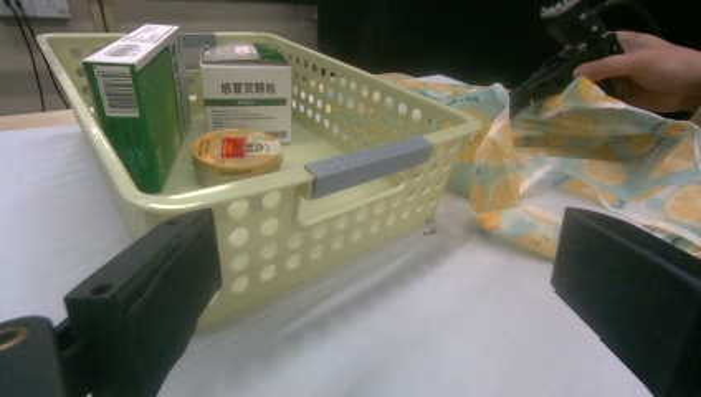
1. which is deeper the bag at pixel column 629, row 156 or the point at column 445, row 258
bag at pixel column 629, row 156
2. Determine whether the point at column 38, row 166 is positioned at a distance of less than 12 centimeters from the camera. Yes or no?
No
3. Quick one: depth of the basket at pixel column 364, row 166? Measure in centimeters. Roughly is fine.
17
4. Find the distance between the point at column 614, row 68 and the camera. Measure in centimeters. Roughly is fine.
36
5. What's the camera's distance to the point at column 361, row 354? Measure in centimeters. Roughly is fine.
17
